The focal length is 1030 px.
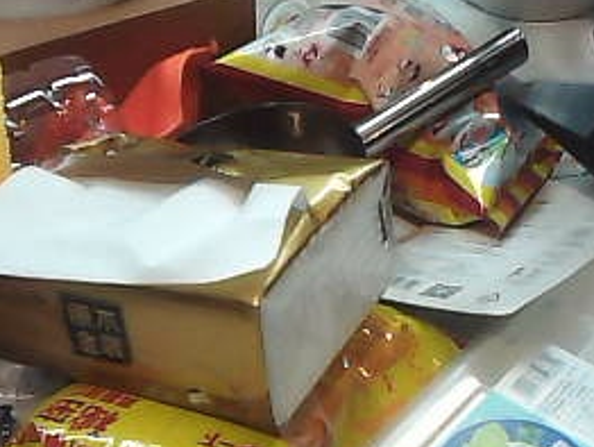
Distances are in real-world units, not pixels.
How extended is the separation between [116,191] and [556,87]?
0.249 m

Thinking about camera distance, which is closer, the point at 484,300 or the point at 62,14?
the point at 484,300

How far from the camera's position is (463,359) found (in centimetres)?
42.3

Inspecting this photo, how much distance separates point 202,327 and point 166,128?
21.5cm

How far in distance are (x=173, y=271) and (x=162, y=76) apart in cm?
22.9

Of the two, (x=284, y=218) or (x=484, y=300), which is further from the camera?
(x=484, y=300)

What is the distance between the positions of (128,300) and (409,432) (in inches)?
4.92

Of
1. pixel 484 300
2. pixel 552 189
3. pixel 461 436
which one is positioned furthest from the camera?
pixel 552 189

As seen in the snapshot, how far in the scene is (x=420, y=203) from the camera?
0.515 metres

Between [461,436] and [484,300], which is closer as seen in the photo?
[461,436]

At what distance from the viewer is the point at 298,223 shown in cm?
34.4

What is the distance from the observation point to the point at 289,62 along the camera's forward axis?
1.692 ft

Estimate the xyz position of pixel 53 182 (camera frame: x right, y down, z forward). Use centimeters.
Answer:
(-8.9, -1.4, 39.1)

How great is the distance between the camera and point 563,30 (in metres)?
0.704

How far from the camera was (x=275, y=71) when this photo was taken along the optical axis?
1.692 ft

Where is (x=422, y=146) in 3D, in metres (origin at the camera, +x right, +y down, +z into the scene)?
(0.062, -0.038, 0.509)

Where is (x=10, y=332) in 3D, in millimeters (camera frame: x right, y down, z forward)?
(-103, 40, 379)

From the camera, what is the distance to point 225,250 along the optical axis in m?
0.331

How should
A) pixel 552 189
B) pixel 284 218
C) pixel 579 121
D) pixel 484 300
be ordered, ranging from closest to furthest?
pixel 284 218
pixel 484 300
pixel 579 121
pixel 552 189

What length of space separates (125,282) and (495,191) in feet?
0.733

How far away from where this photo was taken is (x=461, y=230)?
507 mm

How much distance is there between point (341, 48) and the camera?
51.6cm

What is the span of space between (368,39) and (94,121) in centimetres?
14.2
